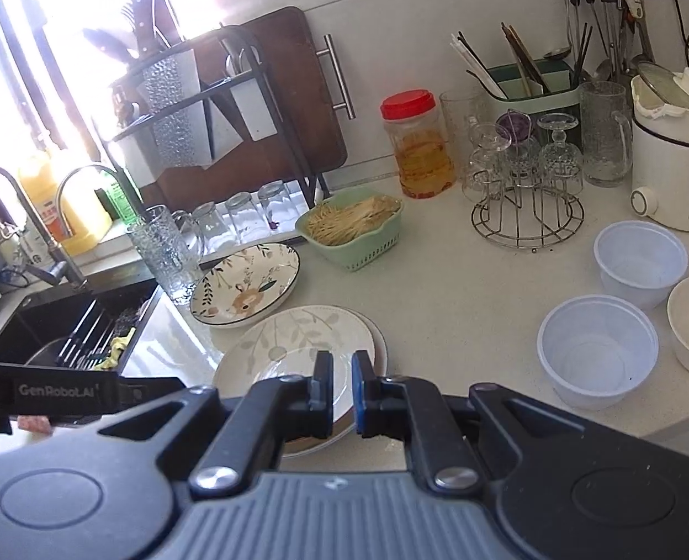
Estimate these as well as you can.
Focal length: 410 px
the surface at (40, 65) z-depth: 72.6 cm.
estimated depth of the surface at (653, 304): 35.0 cm.
3D distance between the surface at (465, 353) and the surface at (176, 173): 58.1 cm.
Distance (the surface at (653, 304), the surface at (640, 41)): 47.6 cm.
